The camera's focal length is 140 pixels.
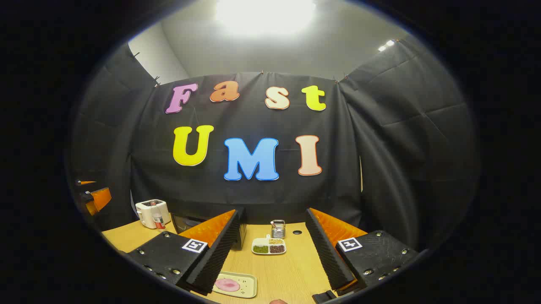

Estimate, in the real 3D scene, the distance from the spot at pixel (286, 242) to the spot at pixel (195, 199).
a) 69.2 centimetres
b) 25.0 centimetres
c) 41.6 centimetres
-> a
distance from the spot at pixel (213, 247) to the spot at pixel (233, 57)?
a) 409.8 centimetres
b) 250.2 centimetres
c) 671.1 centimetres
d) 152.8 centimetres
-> b
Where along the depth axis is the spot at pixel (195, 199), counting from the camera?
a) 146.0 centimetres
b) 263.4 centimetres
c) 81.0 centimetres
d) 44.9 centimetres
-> c
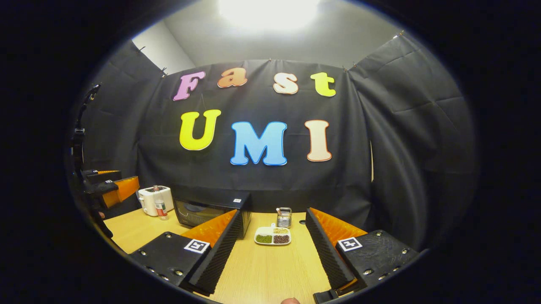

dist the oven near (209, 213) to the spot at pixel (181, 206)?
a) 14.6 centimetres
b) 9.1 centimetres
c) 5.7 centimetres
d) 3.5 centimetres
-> a
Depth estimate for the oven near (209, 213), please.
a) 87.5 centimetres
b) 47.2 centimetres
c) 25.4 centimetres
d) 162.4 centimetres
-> b
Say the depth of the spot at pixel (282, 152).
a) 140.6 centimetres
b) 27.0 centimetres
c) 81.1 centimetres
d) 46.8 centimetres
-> c
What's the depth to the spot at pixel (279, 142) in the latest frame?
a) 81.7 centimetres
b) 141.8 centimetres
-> a
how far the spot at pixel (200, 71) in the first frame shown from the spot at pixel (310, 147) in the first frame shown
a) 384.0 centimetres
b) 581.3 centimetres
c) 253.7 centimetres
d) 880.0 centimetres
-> c
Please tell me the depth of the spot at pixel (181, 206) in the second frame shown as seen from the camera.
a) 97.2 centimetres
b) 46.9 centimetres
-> b
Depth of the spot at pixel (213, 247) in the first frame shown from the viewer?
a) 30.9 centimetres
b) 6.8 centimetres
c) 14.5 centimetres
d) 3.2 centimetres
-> b
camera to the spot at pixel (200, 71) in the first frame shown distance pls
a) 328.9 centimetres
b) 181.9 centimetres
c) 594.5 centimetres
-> b
